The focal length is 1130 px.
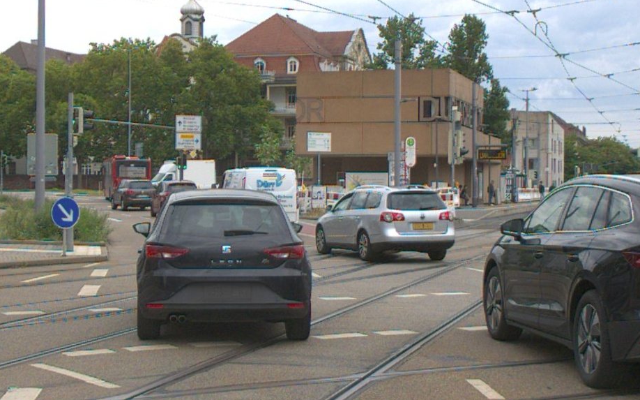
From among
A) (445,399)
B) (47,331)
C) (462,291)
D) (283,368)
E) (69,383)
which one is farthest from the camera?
(462,291)

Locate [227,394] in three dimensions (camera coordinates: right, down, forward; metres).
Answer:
(-0.67, 1.34, 8.17)

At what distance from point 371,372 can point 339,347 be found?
1.26 m

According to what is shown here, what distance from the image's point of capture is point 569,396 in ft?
27.9

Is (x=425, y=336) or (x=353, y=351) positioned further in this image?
(x=425, y=336)

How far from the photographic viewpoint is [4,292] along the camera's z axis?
15.4m

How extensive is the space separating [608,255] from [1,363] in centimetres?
497

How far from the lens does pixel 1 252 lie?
24.3 m

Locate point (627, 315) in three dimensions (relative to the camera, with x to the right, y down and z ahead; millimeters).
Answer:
(2254, 808, 8390)

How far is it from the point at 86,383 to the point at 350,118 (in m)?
57.2

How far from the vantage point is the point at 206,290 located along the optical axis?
10128 millimetres

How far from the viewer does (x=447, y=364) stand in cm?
975

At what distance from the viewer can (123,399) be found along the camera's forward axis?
7891mm

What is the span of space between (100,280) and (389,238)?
673 cm

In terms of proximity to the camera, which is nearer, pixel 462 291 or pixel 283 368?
pixel 283 368

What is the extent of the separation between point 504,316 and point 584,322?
2305 millimetres

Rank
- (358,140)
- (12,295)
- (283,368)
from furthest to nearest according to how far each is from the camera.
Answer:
(358,140), (12,295), (283,368)

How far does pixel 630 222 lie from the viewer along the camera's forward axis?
28.8 ft

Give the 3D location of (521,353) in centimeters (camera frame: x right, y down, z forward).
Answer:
(184, 134, 1043)

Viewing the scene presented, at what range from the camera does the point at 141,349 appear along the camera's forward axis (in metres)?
10.3

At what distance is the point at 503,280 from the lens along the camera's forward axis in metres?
11.5

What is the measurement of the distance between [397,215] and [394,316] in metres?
9.03

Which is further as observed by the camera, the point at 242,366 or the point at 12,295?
the point at 12,295
